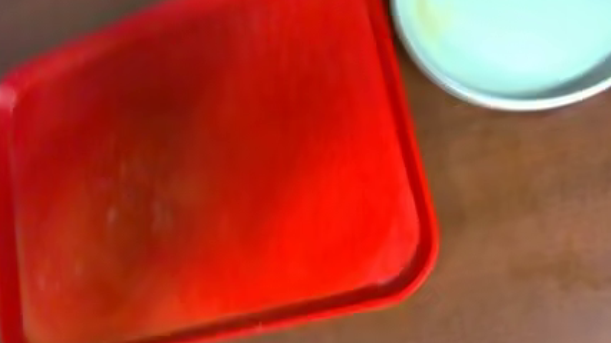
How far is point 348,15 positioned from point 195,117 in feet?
0.522

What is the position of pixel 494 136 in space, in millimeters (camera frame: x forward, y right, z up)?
(323, 135, 25)

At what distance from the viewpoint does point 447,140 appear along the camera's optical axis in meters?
0.335

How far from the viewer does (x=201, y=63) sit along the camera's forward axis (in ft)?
1.425

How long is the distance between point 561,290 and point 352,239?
0.147 m

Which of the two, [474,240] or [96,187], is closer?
[474,240]

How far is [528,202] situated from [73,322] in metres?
0.400

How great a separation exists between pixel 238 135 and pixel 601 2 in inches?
11.44

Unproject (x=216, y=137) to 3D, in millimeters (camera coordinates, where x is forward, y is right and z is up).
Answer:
(411, -75, 28)

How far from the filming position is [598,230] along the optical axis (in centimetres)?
28.3

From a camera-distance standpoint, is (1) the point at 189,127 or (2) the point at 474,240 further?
(1) the point at 189,127

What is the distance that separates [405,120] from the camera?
338mm

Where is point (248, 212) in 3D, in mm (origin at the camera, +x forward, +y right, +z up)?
(384, -46, -34)

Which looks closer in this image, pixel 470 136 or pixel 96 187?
pixel 470 136

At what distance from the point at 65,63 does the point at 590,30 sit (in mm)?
475

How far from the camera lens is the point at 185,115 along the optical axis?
429 mm

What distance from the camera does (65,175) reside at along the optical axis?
0.470 m

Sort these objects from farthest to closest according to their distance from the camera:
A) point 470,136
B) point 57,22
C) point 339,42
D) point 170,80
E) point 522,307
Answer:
1. point 57,22
2. point 170,80
3. point 339,42
4. point 470,136
5. point 522,307

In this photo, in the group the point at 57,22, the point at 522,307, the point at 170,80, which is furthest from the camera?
the point at 57,22

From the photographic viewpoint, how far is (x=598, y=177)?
0.290 meters

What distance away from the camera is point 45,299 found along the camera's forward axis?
0.448 metres

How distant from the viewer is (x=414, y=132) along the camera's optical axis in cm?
34.5

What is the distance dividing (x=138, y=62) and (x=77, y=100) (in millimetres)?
76
